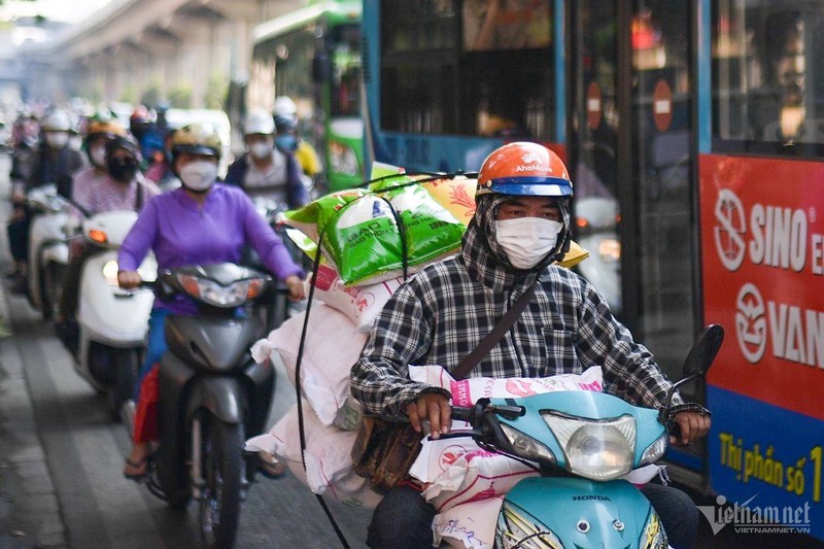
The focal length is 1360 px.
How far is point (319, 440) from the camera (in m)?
4.012
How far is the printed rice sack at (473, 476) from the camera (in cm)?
327.7
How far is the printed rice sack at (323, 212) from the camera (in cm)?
457.0
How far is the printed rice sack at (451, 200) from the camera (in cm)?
477.3
